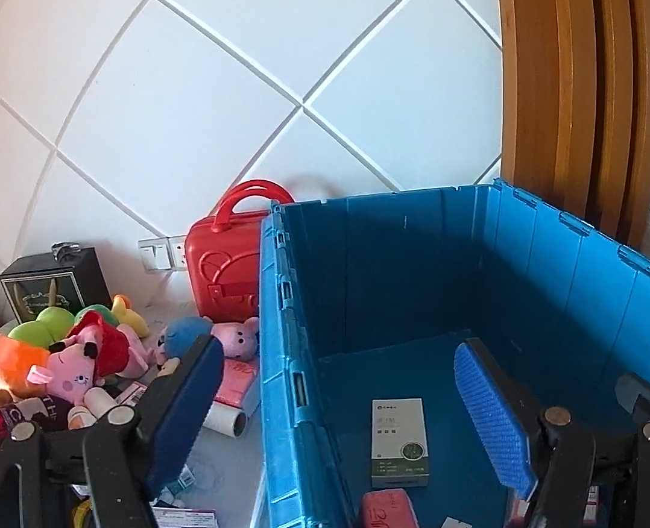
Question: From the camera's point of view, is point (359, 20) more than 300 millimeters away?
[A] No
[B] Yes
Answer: [B] Yes

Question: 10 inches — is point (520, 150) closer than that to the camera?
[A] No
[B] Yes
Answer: [A] No

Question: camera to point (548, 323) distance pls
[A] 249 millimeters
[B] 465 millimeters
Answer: [B] 465 millimeters

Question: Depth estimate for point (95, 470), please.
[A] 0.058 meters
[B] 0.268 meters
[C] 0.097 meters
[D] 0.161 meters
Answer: [A] 0.058 meters

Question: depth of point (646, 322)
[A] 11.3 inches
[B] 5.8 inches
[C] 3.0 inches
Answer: [A] 11.3 inches

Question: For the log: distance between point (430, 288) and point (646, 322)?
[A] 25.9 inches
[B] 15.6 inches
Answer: [B] 15.6 inches

